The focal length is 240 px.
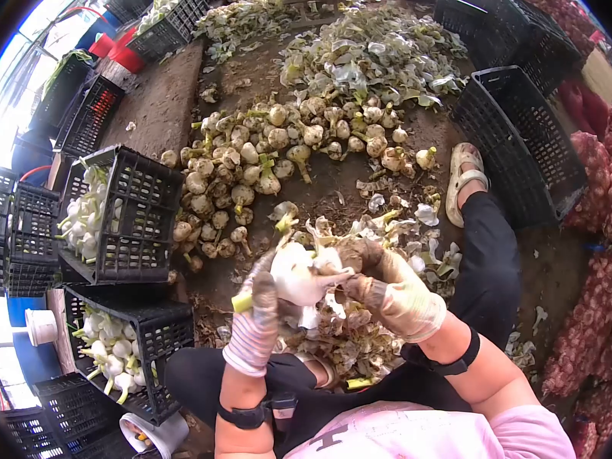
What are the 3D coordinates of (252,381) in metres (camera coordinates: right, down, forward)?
(-0.065, 0.181, 0.234)

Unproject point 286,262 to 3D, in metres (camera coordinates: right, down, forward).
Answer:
(-0.020, 0.034, 0.236)

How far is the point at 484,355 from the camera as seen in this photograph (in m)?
0.207

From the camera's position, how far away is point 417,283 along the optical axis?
216 mm

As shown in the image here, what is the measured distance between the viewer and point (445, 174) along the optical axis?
1.954ft

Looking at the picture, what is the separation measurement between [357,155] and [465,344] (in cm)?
56.4

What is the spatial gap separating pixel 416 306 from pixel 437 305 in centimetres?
3.4

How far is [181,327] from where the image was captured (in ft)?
1.751

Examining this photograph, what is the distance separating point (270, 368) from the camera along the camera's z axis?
0.401 m

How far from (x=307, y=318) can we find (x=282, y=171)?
392mm

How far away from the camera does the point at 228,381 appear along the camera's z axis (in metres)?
0.234

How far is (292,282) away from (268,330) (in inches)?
2.29

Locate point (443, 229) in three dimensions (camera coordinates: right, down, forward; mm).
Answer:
(382, -4, 575)

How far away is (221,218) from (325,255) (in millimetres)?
499

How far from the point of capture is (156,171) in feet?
1.520

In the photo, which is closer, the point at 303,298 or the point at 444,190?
the point at 303,298

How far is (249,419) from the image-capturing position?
0.714 ft

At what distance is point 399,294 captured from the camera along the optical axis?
0.664 ft

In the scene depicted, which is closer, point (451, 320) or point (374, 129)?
point (451, 320)

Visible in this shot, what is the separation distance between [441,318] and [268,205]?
22.25 inches
